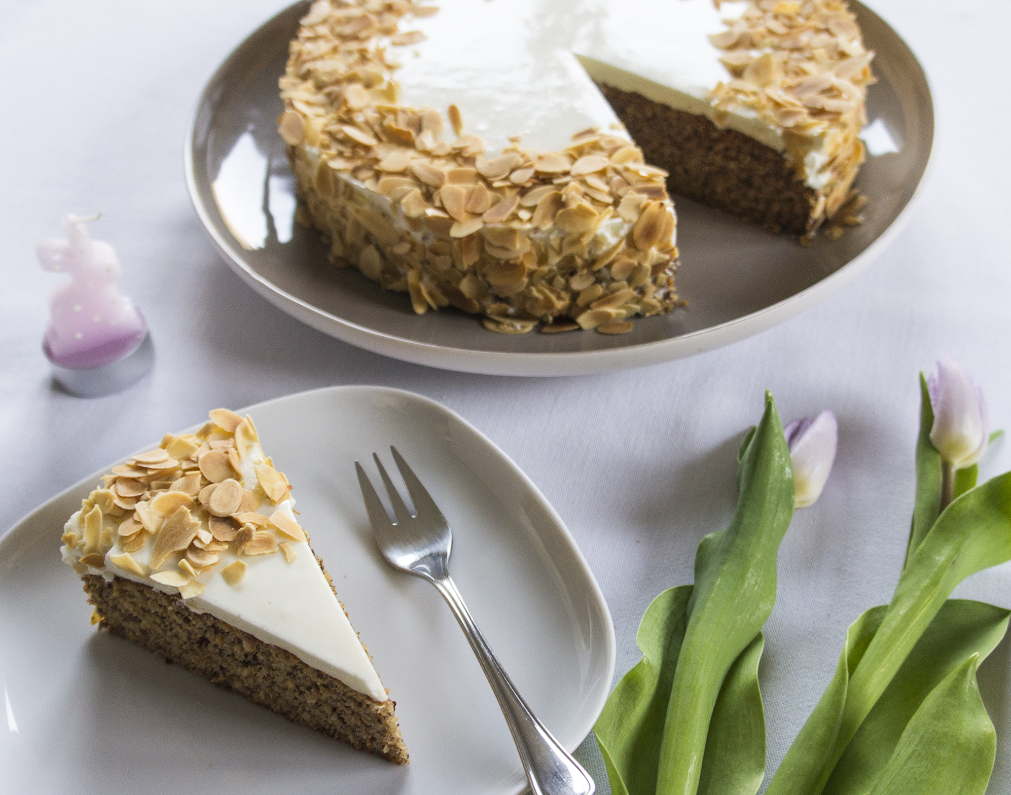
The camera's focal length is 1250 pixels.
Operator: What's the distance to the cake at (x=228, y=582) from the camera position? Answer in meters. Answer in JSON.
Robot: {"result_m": 0.359}
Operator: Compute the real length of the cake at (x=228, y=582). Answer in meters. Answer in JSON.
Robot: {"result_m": 0.120}
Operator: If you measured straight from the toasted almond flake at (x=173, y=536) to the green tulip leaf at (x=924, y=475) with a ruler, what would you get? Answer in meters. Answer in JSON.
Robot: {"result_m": 0.228}
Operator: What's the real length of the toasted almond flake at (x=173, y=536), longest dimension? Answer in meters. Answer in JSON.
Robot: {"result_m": 0.019}
